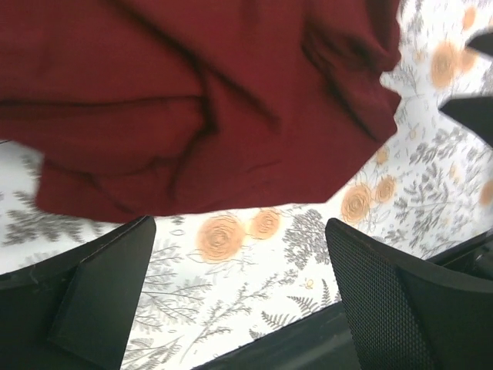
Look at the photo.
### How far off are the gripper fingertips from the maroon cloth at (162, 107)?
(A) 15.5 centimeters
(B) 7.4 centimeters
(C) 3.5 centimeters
(B)

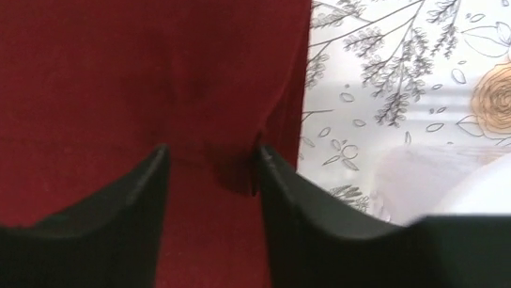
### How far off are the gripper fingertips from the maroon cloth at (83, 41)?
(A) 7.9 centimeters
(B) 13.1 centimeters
(A)

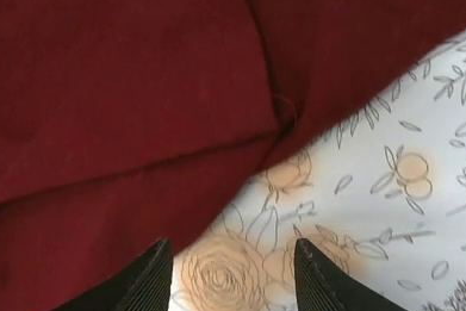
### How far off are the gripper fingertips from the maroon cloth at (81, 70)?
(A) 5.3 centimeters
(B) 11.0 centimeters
(B)

